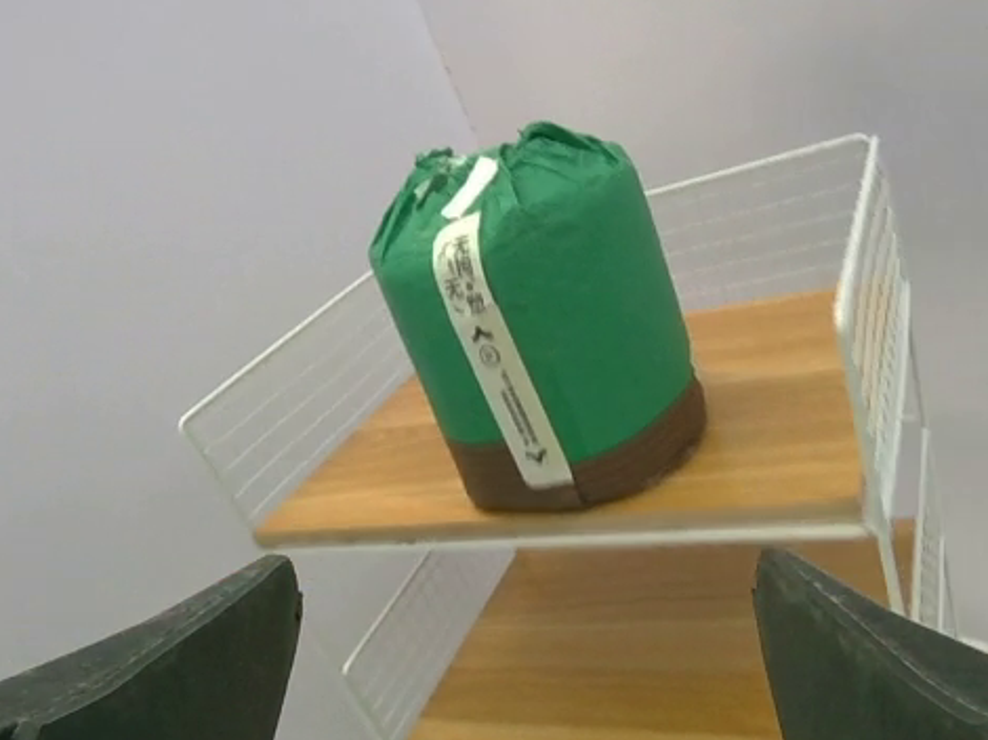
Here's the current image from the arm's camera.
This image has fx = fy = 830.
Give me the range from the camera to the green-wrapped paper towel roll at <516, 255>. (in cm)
about 27.5 centimeters
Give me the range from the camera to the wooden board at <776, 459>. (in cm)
about 31.0 centimeters
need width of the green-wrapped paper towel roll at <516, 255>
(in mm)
about 104 millimeters
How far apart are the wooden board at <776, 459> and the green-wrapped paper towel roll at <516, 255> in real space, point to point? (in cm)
about 12.3 centimeters
